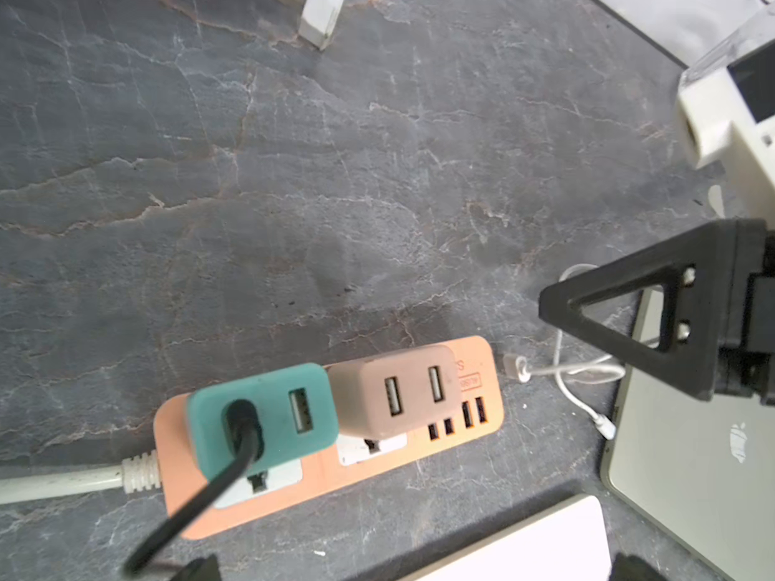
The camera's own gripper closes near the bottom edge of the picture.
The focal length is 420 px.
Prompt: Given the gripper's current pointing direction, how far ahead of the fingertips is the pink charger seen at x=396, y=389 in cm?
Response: Approximately 6.1 cm.

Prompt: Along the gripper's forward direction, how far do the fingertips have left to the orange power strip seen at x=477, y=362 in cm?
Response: Approximately 10.3 cm.

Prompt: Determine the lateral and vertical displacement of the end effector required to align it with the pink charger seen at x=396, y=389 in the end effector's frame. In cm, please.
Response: Left 0.6 cm / up 0.6 cm.

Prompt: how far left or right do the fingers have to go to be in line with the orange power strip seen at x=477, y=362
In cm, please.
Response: Right 3.0 cm.

